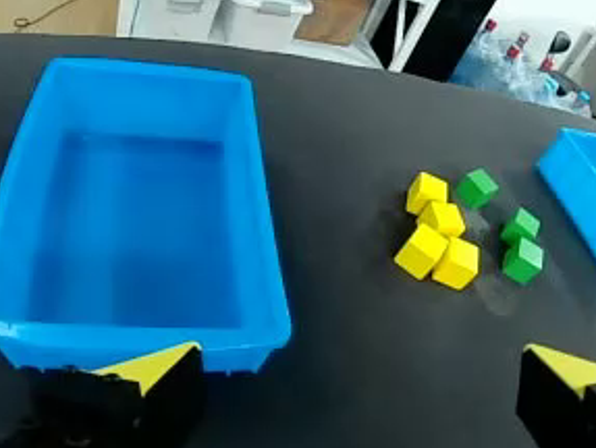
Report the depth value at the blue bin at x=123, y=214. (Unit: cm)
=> about 31.0 cm
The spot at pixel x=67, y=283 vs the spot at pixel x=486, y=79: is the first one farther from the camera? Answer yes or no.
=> no
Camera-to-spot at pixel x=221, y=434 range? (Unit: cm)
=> about 23.9 cm
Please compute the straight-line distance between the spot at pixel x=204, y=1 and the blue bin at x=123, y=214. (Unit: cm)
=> about 125.5 cm
